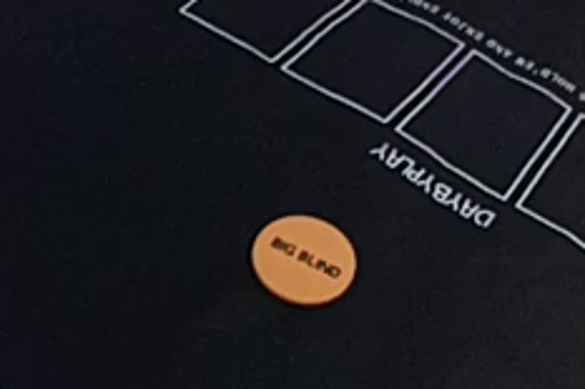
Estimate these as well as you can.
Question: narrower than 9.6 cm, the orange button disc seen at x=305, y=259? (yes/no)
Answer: Yes.

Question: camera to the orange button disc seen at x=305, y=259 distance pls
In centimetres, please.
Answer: It's roughly 39.4 cm from the lens.

